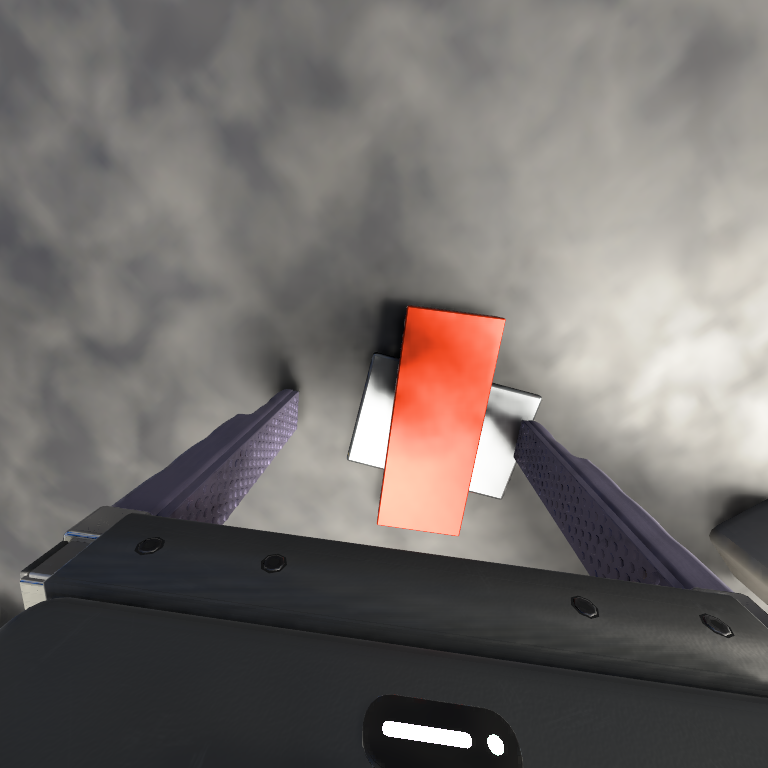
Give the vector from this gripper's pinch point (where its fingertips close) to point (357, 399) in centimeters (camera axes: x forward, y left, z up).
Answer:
(0.3, 2.9, 1.4)

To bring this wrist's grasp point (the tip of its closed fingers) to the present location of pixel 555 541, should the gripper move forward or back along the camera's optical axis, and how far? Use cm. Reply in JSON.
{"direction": "forward", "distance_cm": 2.2}

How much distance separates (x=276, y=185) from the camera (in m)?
0.182

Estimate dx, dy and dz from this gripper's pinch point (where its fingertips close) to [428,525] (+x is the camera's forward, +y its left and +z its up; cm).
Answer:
(0.2, -1.3, -6.0)

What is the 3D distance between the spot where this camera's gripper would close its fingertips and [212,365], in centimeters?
12.0

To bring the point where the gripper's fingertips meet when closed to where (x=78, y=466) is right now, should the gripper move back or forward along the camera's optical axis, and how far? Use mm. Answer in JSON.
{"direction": "forward", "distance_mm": 25}

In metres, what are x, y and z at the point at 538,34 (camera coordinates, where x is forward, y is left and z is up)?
(0.160, -0.070, 0.159)

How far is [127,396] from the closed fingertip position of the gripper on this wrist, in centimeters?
17.3

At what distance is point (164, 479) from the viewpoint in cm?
10.6

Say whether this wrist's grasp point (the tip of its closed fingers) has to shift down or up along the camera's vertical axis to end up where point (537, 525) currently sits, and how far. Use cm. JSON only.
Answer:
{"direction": "down", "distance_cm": 6.7}

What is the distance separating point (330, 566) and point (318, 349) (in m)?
0.149

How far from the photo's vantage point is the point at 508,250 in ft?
0.604

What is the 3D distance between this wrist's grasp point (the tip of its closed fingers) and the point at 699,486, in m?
0.182

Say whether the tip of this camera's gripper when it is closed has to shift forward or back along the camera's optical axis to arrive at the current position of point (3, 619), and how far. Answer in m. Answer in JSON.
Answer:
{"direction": "forward", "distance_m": 0.065}

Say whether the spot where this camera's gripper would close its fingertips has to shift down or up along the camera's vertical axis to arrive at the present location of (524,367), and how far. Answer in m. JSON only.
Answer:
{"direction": "up", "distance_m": 0.033}

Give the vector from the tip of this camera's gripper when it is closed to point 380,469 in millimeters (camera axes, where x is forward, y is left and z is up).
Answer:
(15, 16, -30)

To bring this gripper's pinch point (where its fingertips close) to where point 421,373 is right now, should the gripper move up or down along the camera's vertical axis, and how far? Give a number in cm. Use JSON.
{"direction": "up", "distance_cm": 2.9}

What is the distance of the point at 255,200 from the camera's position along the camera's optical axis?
0.184 meters

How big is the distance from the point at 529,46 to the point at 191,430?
0.883ft

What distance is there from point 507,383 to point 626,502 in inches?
3.55
